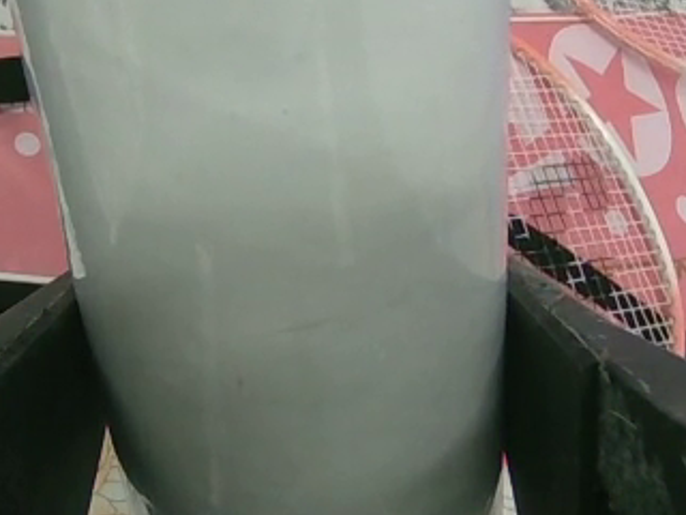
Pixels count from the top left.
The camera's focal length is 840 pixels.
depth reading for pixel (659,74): 54 centimetres
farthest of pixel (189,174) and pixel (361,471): Pixel (361,471)
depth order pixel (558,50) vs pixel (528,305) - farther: Pixel (558,50)
